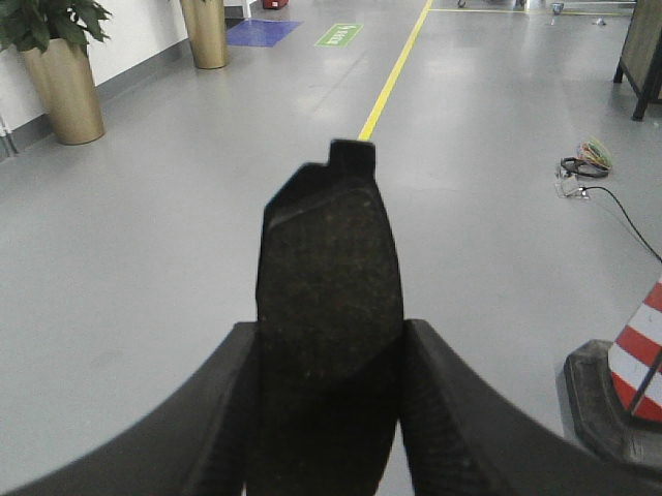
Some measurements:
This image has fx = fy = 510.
Looking at this photo, what's the depth of the surface at (263, 174) in m? -> The distance between the camera and the surface at (263, 174) comes out to 2.39 m.
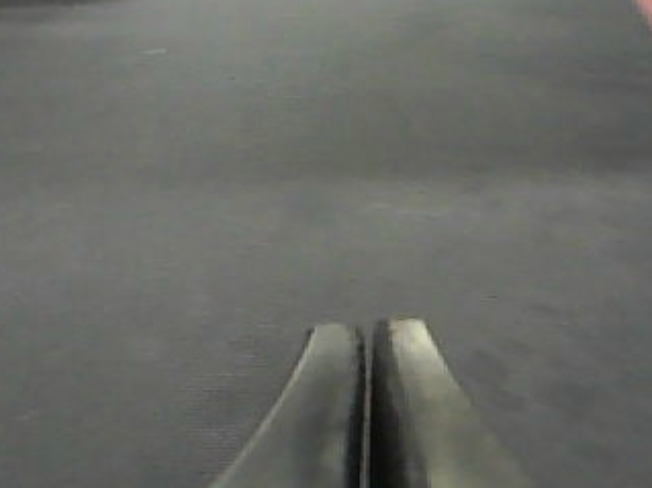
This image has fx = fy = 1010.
Looking at this photo, what's the depth of the surface at (616, 168) in m? -> The distance between the camera and the surface at (616, 168) comes out to 0.65 m.
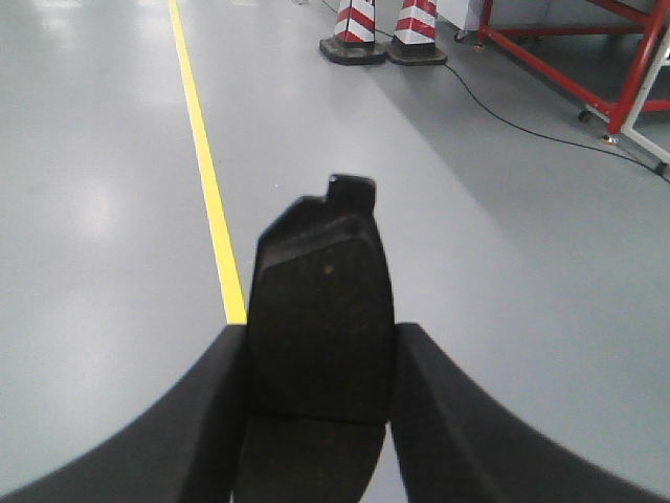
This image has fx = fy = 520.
Looking at this photo, what's the depth of the surface at (619, 305) in m? -> The distance between the camera and the surface at (619, 305) comes out to 1.62 m.
